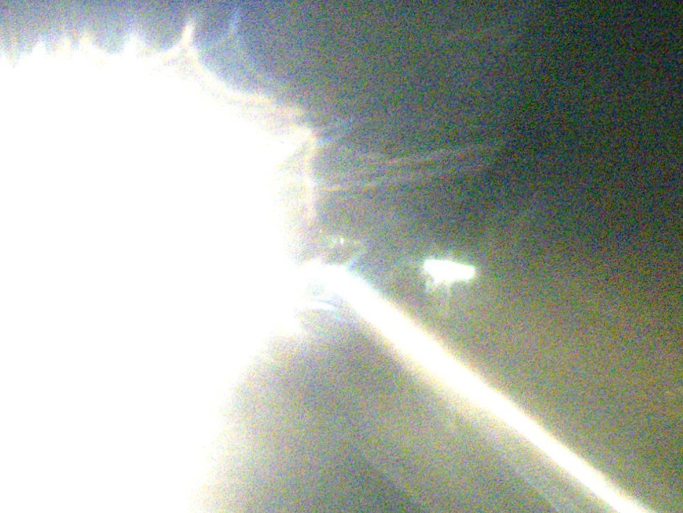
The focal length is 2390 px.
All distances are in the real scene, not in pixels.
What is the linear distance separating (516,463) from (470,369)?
8.72 metres

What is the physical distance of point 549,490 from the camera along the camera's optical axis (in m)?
14.6

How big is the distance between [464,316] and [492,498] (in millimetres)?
20281

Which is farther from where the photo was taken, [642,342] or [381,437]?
[642,342]

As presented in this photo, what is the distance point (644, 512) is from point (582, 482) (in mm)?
1790

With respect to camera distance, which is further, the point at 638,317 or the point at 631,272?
the point at 631,272

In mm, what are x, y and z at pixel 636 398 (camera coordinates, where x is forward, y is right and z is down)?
(20784, 2564, 1224)

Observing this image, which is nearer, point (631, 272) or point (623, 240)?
point (631, 272)

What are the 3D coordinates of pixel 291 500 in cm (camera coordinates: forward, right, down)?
(1399, -29, 142)

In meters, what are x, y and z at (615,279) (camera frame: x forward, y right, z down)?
(33.13, 3.79, 0.31)

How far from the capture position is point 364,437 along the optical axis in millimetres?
18418

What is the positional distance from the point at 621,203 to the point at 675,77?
5.45 m

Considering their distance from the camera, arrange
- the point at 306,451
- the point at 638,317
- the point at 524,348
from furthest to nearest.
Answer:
the point at 524,348, the point at 638,317, the point at 306,451

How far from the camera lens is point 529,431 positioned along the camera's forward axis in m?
18.5

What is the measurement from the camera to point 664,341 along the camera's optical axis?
2491cm

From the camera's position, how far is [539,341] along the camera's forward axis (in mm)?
30482

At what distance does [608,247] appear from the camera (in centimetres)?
3898

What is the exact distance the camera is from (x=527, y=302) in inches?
1504

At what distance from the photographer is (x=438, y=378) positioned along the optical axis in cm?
2512

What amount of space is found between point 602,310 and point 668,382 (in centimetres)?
957

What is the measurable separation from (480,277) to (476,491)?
2017 cm

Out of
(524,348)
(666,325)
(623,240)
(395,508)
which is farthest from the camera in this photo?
(623,240)

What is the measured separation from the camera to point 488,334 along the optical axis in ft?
110
